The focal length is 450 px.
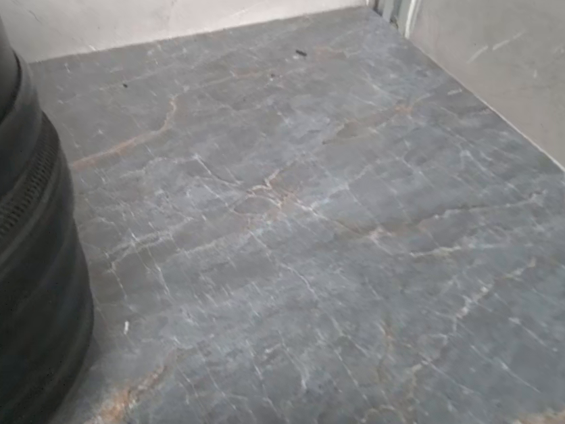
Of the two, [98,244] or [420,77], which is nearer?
[98,244]

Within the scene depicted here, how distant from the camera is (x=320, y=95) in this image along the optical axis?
361 mm

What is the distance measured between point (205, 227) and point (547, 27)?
27.8 centimetres

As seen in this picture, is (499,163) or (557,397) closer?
(557,397)

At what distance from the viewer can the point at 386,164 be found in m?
0.305

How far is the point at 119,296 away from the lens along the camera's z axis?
0.718ft

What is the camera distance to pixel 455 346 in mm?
219

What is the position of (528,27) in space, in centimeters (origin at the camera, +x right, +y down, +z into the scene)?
(17.0, -12.4, 38.2)

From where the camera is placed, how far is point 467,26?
43.5cm

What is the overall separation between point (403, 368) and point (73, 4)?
39.8cm

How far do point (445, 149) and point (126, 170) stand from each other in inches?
8.06

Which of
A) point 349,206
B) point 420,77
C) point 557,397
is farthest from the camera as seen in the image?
point 420,77

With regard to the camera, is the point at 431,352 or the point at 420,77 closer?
the point at 431,352

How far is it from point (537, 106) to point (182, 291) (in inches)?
11.72

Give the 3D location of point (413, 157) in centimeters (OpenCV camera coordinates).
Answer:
(7.7, -3.1, 31.1)

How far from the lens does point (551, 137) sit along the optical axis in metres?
0.374

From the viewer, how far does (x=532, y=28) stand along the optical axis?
37.7cm

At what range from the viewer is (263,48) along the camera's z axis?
410 mm

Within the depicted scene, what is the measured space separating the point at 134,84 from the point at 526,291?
29.5cm

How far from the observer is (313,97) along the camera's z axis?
0.359m

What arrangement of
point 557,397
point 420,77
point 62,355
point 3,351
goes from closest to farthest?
point 3,351 < point 62,355 < point 557,397 < point 420,77

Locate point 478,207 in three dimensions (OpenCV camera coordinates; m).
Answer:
(0.103, -0.002, 0.284)

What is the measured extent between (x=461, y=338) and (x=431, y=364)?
0.020m
